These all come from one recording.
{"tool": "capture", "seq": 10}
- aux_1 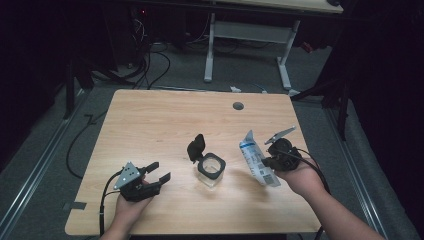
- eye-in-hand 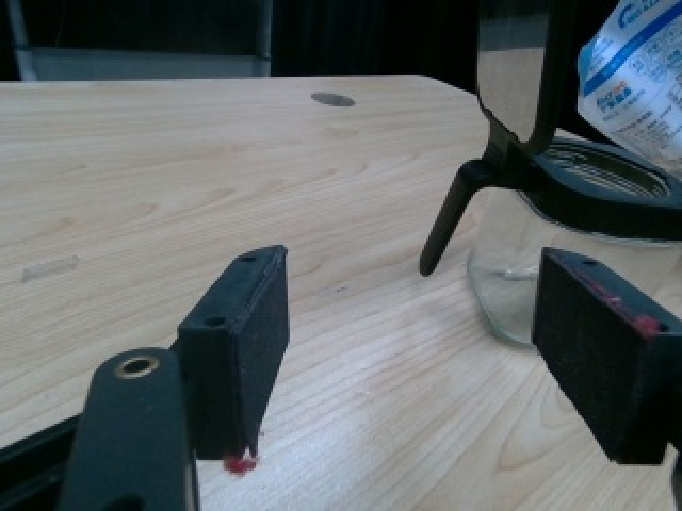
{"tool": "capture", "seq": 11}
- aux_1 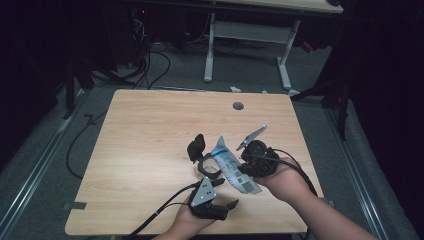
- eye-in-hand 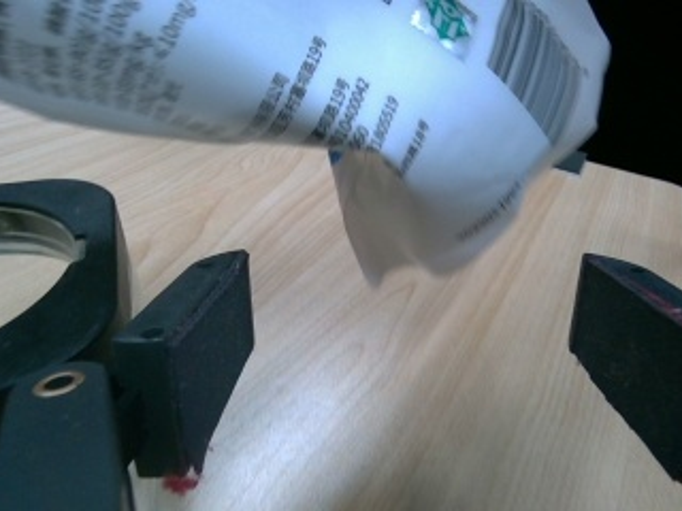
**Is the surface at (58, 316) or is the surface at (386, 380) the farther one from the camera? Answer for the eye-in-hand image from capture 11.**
The surface at (386, 380).

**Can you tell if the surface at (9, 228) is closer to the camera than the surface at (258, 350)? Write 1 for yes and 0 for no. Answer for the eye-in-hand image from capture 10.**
0

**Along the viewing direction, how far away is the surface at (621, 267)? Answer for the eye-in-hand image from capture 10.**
7.3 inches.

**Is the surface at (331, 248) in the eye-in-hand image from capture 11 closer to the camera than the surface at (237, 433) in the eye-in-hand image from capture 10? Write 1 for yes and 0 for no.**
0

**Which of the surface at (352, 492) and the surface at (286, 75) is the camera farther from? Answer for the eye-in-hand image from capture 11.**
The surface at (352, 492).

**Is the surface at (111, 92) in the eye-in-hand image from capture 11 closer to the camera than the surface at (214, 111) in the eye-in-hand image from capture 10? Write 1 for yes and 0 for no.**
1

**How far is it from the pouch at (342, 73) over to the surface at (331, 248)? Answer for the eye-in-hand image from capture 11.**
6.9 inches.

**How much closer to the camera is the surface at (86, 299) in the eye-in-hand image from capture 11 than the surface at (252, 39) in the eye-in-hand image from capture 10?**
61.2 inches.

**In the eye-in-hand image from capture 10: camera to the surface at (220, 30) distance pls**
61.8 inches.

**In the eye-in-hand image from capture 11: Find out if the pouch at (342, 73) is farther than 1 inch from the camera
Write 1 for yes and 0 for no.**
1

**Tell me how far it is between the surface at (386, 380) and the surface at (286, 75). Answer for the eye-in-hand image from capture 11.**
5.2 inches.

